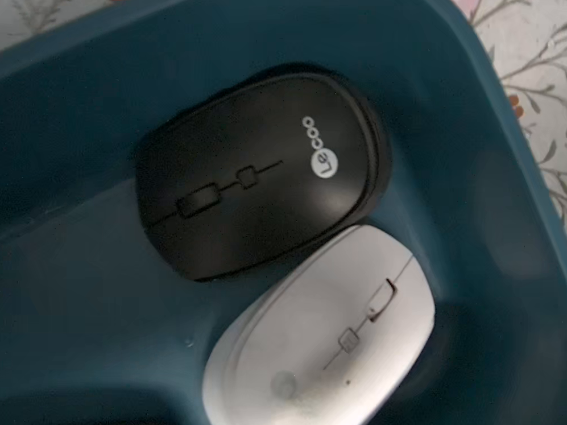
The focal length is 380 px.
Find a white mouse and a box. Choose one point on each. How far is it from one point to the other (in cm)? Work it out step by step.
White mouse: pixel (319, 351), depth ≈ 12.8 cm
Box: pixel (543, 251), depth ≈ 11.2 cm
Offset across the image ≈ 7.3 cm
Depth offset = 12.8 − 11.2 = 1.6 cm
Total distance = √(offset across the image² + depth offset²) = √(7.3² + 1.6²) = 7.5 cm
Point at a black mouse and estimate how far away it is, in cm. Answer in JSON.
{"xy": [259, 175], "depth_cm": 13.2}
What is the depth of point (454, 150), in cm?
13.1
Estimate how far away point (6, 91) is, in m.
0.094
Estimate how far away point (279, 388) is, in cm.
12.5
